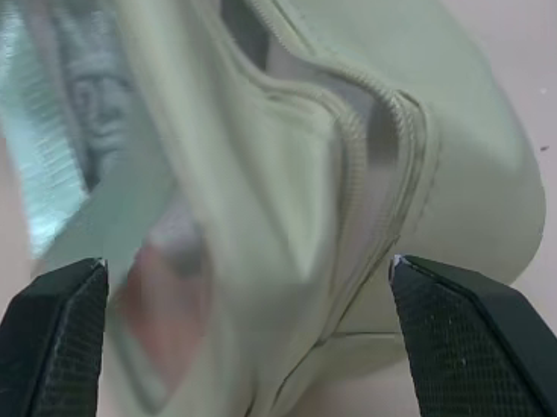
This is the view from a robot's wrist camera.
Camera-to-point at (331, 216) range? Reply in plain English.
=> Somewhere near 0.104m.
How far away from the viewer does the point at (275, 294) sit? Reply in plain English.
=> The depth is 0.098m.
What is the direct line distance between the point at (415, 270) and the point at (275, 294)? Reply in plain English.
=> Straight line: 0.023m.
How far from the camera would you say the point at (415, 88) is? Reply in plain English.
=> Maybe 0.124m.
